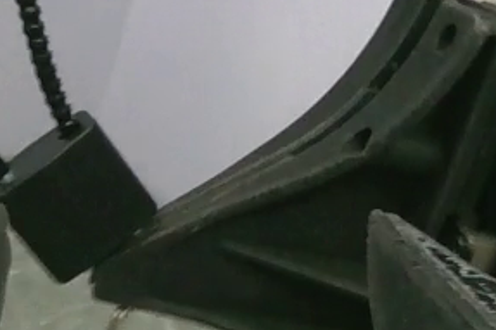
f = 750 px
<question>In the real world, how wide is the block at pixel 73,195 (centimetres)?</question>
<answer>That'd be about 3.2 centimetres.</answer>
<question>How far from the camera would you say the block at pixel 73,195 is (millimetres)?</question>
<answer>Approximately 187 millimetres.</answer>
